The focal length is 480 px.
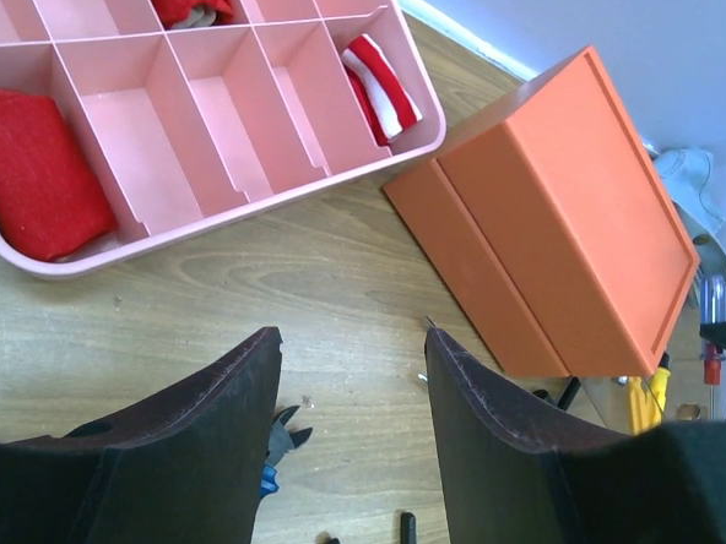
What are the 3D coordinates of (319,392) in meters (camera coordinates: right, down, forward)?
(-0.034, 0.094, 0.371)

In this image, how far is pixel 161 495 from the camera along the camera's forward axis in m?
0.066

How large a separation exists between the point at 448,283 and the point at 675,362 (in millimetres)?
296

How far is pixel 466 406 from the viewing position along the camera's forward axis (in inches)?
3.38

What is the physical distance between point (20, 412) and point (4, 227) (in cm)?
10.7

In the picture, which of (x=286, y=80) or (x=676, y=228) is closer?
(x=286, y=80)

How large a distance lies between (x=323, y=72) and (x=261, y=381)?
0.306 meters

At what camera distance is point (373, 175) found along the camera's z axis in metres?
0.439

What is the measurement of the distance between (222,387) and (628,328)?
0.349 metres

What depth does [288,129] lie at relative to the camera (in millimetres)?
328

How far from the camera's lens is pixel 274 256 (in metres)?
0.371

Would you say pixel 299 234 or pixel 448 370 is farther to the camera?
pixel 299 234

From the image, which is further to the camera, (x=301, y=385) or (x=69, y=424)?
(x=301, y=385)

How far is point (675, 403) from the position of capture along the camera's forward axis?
0.485 meters

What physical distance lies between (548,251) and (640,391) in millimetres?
208

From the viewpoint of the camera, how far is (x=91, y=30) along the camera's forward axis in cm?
32.6

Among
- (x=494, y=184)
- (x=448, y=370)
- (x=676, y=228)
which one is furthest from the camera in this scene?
(x=676, y=228)

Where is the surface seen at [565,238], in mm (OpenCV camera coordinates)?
(146, -24, 343)

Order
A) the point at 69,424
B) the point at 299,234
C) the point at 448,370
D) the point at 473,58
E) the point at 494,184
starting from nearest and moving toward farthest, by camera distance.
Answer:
the point at 448,370 → the point at 69,424 → the point at 494,184 → the point at 299,234 → the point at 473,58

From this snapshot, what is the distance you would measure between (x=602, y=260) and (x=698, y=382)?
0.256 metres

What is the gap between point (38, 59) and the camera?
25.5 cm

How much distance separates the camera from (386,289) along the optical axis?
0.424m

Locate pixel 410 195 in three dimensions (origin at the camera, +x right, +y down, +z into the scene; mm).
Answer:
(41, -66, 416)
